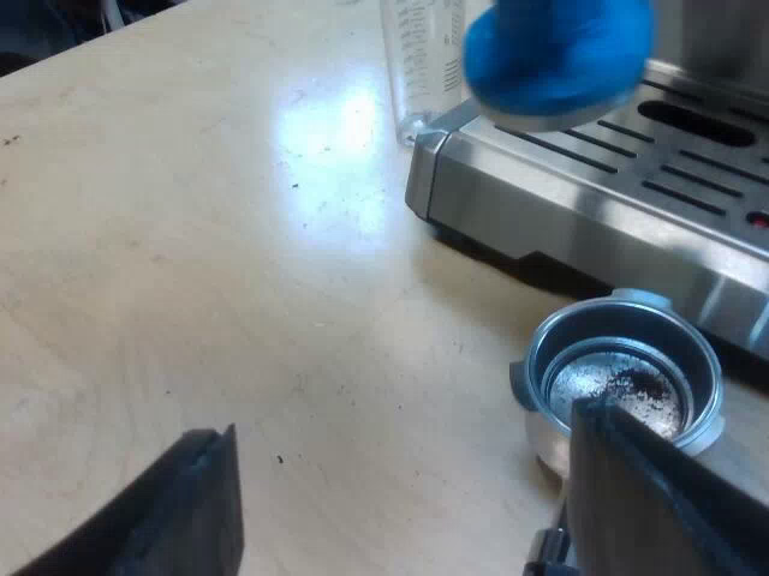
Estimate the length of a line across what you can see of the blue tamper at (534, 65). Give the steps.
Physical size ~ 4.7 cm
Edge pixels: (463, 65), (644, 65)
Size in pixels = 644 - 463 = 181 px
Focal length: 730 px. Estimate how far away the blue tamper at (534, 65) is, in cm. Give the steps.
Distance from the camera = focal length * physical size / size in pixels = 730 * 4.7 / 181 = 19.0 cm
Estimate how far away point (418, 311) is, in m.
0.349
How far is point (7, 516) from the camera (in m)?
0.284
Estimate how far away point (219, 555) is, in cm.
10.6
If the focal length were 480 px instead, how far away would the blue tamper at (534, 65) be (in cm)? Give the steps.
Distance from the camera = focal length * physical size / size in pixels = 480 * 4.7 / 181 = 12.5 cm
